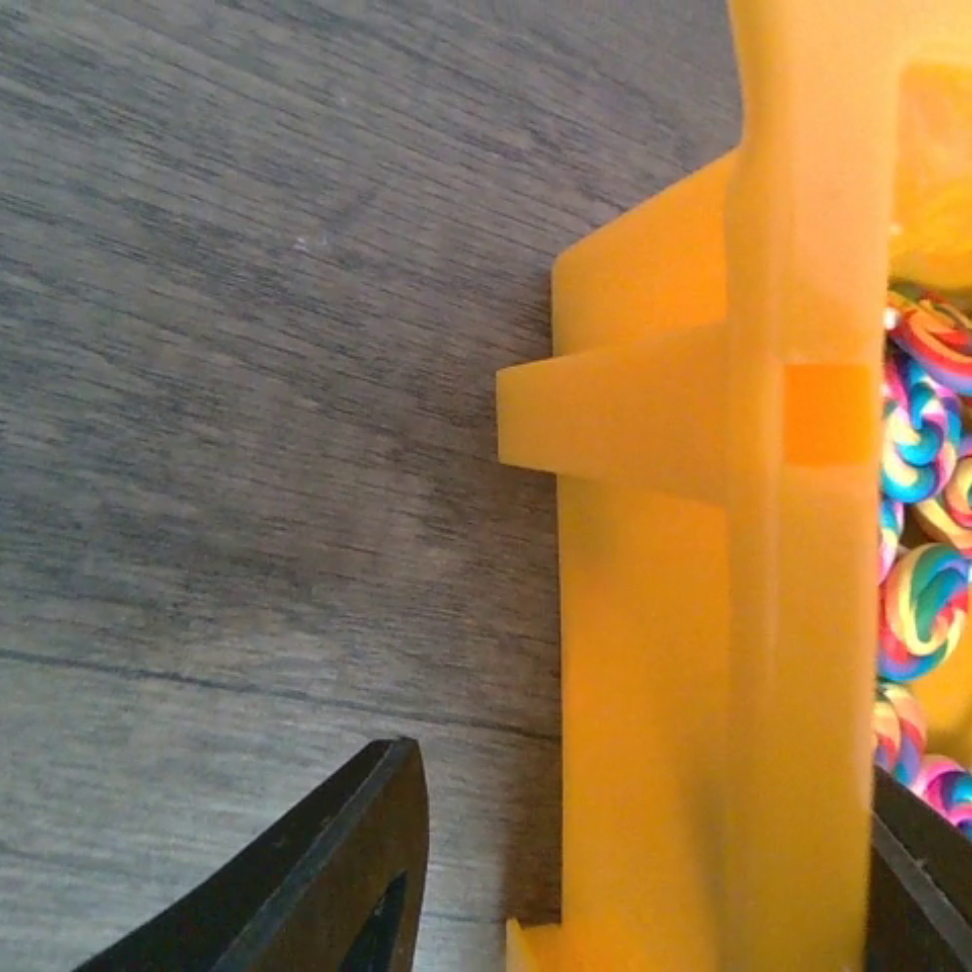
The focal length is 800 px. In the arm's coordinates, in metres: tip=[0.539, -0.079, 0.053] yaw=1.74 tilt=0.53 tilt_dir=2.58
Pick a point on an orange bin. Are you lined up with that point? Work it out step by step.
Orange bin: pixel (966, 146)
Spot straight below the gripper: (608, 782)
Gap right in the picture ~ 0.034 m
Gap up in the picture ~ 0.072 m
Picture right, in the arm's axes = (cos(yaw), sin(yaw)) = (cos(1.74), sin(1.74)) = (-0.168, 0.986)
Picture up, in the arm's axes = (-sin(yaw), cos(yaw)) = (-0.986, -0.168)
Move = gap right * picture right + gap up * picture up = 0.034 * (-0.168, 0.986) + 0.072 * (-0.986, -0.168) = (-0.077, 0.021) m
Goal = tip + move = (0.539, -0.079) + (-0.077, 0.021) = (0.462, -0.058) m
Length of the move = sqrt((-0.077)**2 + 0.021**2) = 0.080 m
Lined up (within 0.02 m)? 0.080 >= 0.02, so no
